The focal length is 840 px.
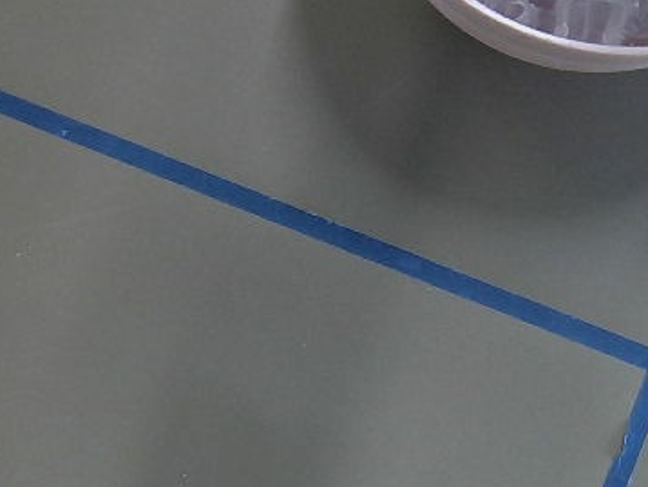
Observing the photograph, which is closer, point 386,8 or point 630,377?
point 630,377

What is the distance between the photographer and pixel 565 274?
0.369 metres

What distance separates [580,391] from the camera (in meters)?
0.362

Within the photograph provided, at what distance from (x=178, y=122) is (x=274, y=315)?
0.098 metres

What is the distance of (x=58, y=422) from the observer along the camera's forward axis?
14.70 inches

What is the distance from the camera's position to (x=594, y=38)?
1.062 ft

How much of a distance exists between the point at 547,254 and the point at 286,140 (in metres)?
0.128

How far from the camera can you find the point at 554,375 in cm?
36.4

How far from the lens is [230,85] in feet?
1.273

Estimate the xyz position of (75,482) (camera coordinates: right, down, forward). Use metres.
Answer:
(-0.110, 0.106, 0.370)

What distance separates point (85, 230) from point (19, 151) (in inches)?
1.88

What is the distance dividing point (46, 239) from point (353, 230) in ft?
0.454

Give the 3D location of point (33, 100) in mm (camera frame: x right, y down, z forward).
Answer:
(-131, -64, 392)

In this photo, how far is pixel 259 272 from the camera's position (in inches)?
14.84

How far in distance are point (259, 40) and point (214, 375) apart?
153mm

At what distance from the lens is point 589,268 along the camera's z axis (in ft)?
1.210

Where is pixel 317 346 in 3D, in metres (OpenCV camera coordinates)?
(-0.003, 0.046, 0.371)

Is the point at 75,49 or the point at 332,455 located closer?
the point at 332,455

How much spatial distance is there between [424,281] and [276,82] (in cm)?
11.3

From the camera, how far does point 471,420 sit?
1.193ft
